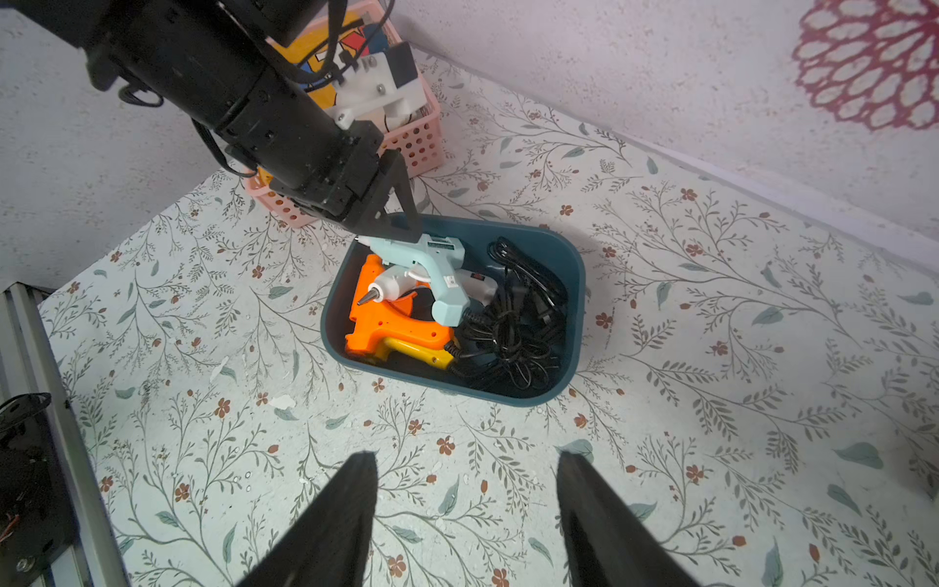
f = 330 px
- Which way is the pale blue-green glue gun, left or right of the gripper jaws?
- Left
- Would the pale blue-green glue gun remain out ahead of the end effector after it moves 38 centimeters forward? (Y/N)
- N
